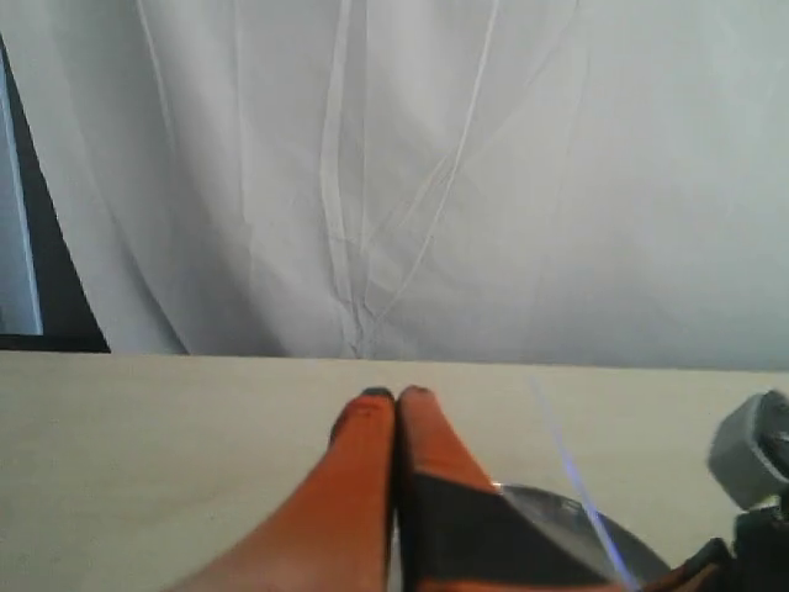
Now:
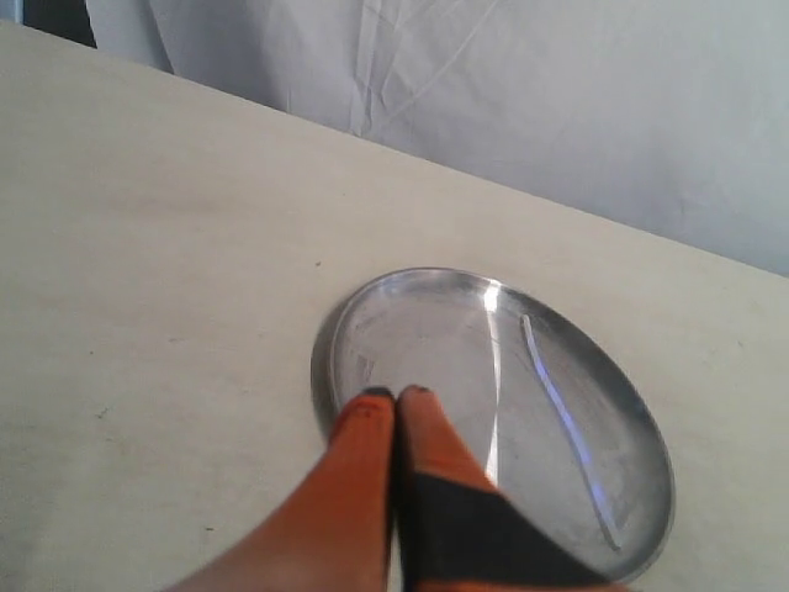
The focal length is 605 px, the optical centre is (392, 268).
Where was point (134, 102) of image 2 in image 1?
[142, 397]
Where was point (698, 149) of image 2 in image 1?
[670, 272]
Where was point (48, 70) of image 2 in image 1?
[62, 391]
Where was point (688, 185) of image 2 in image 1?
[675, 305]
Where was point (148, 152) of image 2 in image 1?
[159, 446]
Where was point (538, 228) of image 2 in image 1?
[540, 400]
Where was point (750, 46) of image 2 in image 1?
[679, 177]
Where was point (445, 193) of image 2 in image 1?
[442, 390]
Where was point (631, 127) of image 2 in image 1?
[601, 270]
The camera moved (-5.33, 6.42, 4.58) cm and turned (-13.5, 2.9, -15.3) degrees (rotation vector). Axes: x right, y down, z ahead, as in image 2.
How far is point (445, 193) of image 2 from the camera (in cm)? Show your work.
Same point in image 1: (442, 390)
Lens distortion: small
Corrected for the turn = (442, 390) rotated by (13.5, -2.9, 15.3) degrees = (396, 252)
Shift in y = 252 - 193 = 59 px
Pixels from centre = 252 - 268 = -16 px
Depth = (focal length * move down - pixels from centre * move ahead) / shift = (605 * 6.42 - (-16) * 4.58) / 59 = (3884.1 - (-73.28)) / 59 = 3957.38 / 59 = 67.1 cm
